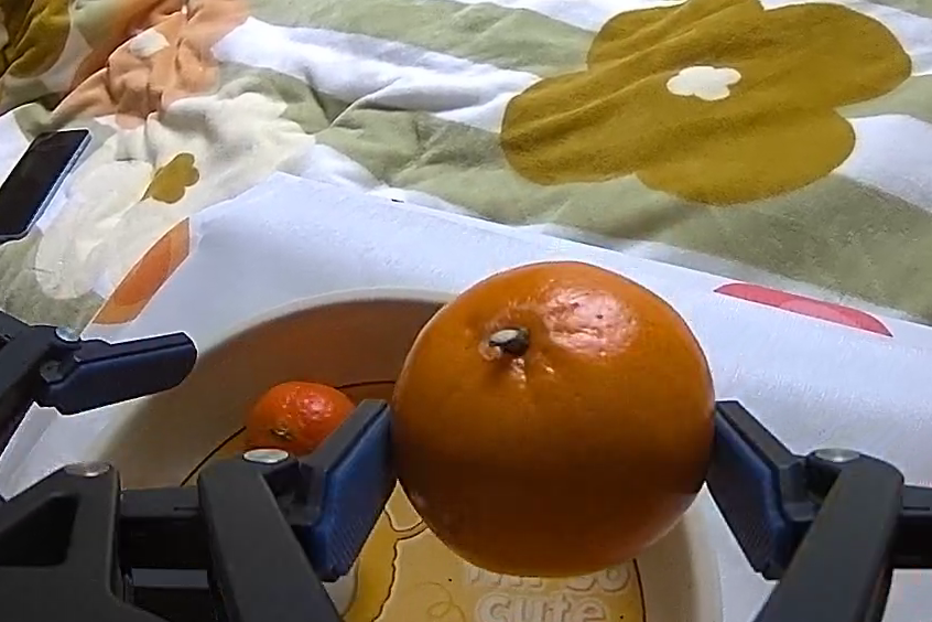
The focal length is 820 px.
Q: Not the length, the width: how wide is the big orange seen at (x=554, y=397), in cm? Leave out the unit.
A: 4.9
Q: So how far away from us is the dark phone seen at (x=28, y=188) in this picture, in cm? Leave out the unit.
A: 68.3
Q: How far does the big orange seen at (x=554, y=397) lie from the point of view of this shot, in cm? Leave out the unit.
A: 11.6
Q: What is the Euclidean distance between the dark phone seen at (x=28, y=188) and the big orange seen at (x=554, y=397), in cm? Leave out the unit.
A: 75.7
